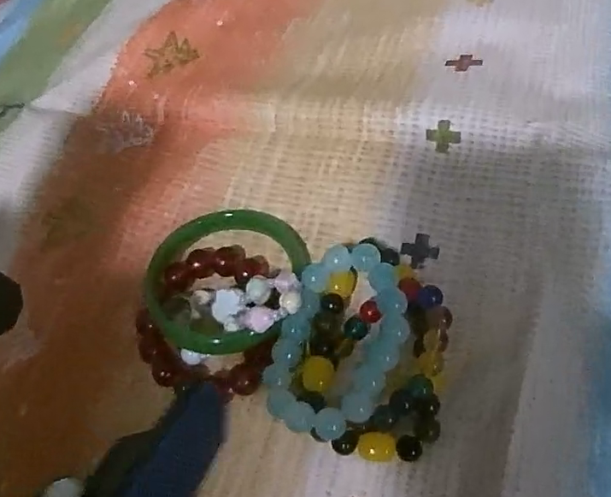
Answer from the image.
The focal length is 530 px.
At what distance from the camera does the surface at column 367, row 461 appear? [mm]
187 millimetres, roughly.

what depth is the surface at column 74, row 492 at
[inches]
Roughly 3.0 inches.

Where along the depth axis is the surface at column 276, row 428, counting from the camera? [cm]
20.3 centimetres, roughly.

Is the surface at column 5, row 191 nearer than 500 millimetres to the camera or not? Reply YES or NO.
YES

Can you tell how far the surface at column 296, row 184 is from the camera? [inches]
Roughly 10.0 inches from the viewpoint.

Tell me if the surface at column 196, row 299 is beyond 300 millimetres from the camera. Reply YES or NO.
NO

